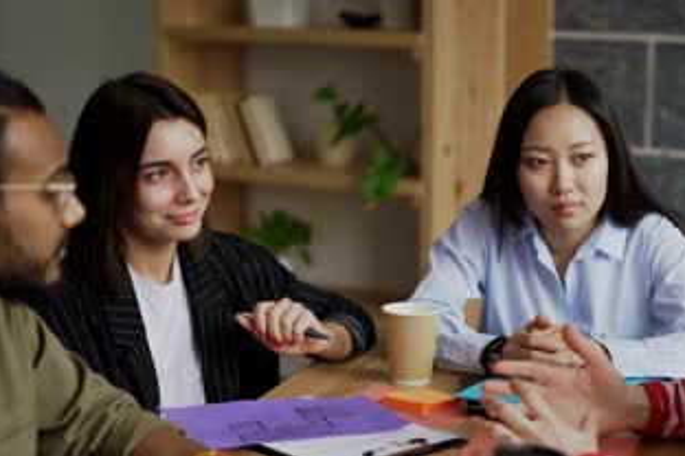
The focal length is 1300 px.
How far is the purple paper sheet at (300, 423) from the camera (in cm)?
168.5
